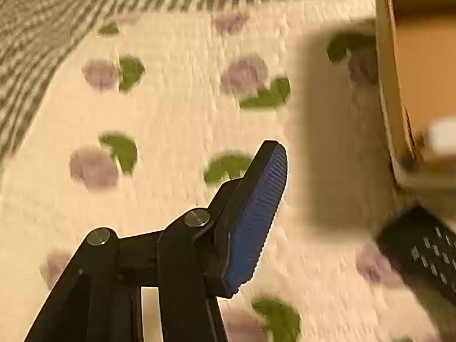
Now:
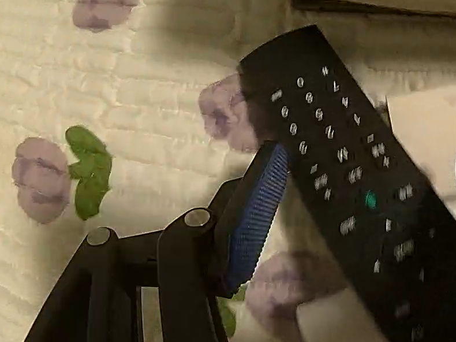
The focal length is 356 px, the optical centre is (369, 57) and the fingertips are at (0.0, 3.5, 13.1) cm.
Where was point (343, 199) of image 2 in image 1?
out of view
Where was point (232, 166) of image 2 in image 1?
[390, 298]
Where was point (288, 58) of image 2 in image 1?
[411, 228]
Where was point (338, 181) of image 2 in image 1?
out of view
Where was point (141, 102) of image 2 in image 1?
[310, 272]
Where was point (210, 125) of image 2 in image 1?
[366, 278]
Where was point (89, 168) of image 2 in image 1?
[280, 322]
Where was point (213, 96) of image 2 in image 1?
[363, 259]
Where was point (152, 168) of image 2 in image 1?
[334, 313]
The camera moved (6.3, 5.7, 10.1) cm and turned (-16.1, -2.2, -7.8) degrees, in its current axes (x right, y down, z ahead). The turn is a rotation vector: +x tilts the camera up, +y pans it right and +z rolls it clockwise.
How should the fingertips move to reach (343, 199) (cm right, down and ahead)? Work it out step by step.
In image 1: out of view, so can't triangulate
Depth by eye ≈ 11.5 cm
Right of the camera ≈ -0.9 cm
Down from the camera ≈ 4.9 cm
From the fingertips = (right, down, depth) - fingertips = (-0.9, 4.9, 11.5) - (0.0, 3.5, 13.1) = (-0.9, 1.4, -1.6) cm
Is that point where the fingertips would close? yes
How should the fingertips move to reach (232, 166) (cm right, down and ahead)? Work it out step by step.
In image 1: (390, 298)
Lens distortion: large, but it has little effect on this depth
With the camera's turn undone = (390, 298) rotated by (16.1, 2.2, 7.8) degrees = (378, 174)
Disparity in x = 378 - 232 = 146 px
Pixels from centre = 378 - 369 = 9 px
Depth = (focal length * move right - pixels from centre * move ahead) / disparity = (356 * 6.3 - 9 * 10.1) / 146 = (2242.8 - 90.9) / 146 = 2151.9 / 146 = 14.7 cm
Right of the camera ≈ -6.1 cm
Down from the camera ≈ 4.9 cm
From the fingertips = (right, down, depth) - fingertips = (-6.1, 4.9, 14.7) - (0.0, 3.5, 13.1) = (-6.1, 1.4, 1.6) cm
Is that point where the fingertips would close? no
